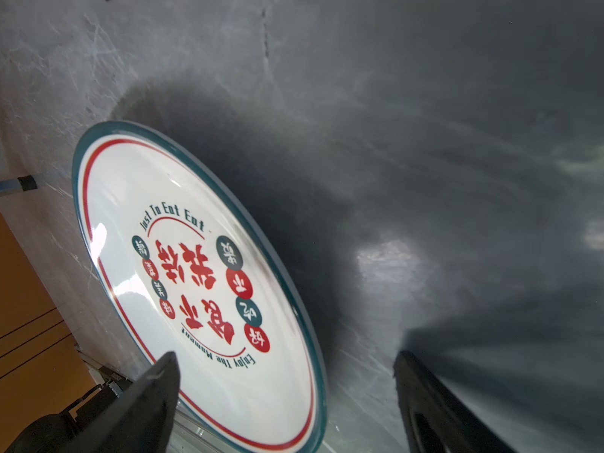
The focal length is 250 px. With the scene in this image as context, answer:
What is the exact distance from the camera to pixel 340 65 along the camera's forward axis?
74 millimetres

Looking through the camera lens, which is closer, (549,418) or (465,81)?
(465,81)

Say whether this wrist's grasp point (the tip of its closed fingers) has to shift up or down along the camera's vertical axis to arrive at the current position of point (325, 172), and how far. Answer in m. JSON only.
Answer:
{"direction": "up", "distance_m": 0.066}

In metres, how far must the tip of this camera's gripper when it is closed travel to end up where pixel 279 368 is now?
0.032

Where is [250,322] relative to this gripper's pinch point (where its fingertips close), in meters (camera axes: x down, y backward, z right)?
(-0.001, -0.037, -0.020)

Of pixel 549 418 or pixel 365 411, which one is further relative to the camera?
pixel 365 411

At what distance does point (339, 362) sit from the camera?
0.409 feet

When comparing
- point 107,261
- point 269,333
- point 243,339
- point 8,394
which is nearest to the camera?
point 269,333

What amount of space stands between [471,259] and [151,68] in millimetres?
148

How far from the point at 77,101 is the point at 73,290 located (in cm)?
36.1

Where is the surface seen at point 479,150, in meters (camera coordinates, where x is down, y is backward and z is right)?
(-0.018, -0.067, 0.045)

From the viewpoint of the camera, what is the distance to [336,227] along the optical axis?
9.6 cm

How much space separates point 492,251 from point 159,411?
110 millimetres

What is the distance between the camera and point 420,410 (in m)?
0.083

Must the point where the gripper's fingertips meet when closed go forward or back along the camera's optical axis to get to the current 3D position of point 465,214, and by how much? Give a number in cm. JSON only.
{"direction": "back", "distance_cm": 2.2}

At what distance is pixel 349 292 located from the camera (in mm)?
105

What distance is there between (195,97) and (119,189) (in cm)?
7.3

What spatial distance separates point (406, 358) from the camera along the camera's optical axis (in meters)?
0.091

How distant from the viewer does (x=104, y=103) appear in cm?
14.6

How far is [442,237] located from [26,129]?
14.32 inches

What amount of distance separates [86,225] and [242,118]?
0.499 ft

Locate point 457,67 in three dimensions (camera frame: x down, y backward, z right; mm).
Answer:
(-36, -62, 37)

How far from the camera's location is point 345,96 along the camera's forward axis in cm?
7.7

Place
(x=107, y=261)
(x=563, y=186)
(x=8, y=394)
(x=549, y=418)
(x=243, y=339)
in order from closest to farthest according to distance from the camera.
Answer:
(x=563, y=186) < (x=549, y=418) < (x=243, y=339) < (x=107, y=261) < (x=8, y=394)

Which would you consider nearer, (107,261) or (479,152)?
(479,152)

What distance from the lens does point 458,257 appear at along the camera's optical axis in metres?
0.079

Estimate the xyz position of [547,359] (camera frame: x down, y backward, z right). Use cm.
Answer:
(3.5, -7.8, 6.9)
